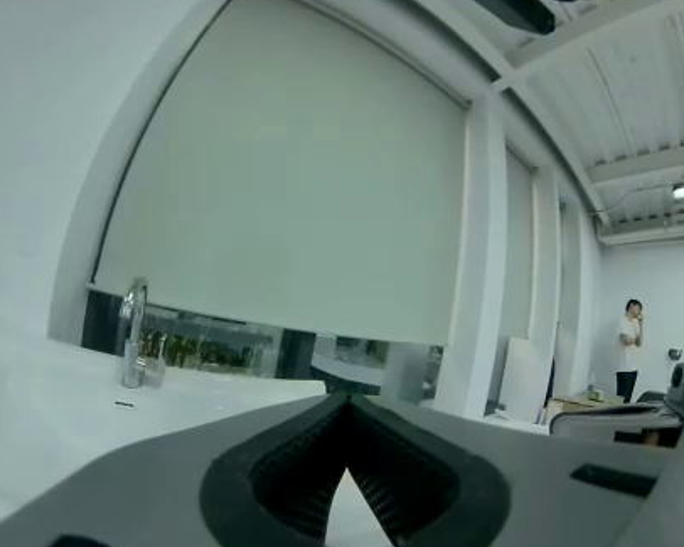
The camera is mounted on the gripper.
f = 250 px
In this image, the depth of the tap at pixel (133, 334) is roughly 1.5 feet.
For the spot at pixel (401, 226) versus the spot at pixel (504, 115), closer to the camera is the spot at pixel (401, 226).
The 3D distance between the spot at pixel (138, 389) and the tap at pixel (133, 334) comes to 0.4 feet.
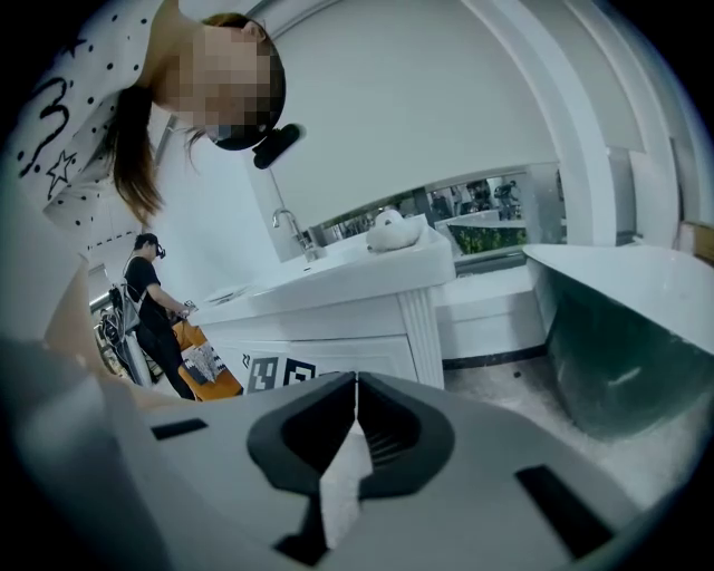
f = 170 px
In this image, the depth of the spot at pixel (261, 178) is roughly 2.7 feet.
For the spot at pixel (264, 173) versus the spot at pixel (415, 166), closer to the camera is the spot at pixel (415, 166).
The 3D distance between the spot at pixel (459, 375) and the spot at pixel (261, 178) comes to 5.2 feet.
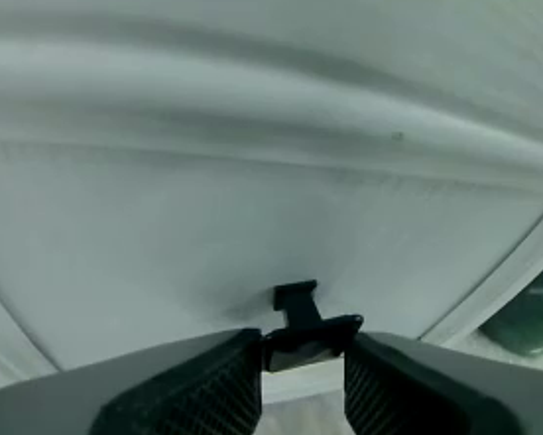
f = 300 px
In this image, the depth of the spot at pixel (496, 323) is roughly 2.2 feet.
For the spot at pixel (488, 335) versus the spot at pixel (288, 428), closer to the camera is the spot at pixel (288, 428).
The 3D distance between the spot at pixel (288, 428) and the spot at pixel (488, 335) comes to 2.2 feet.
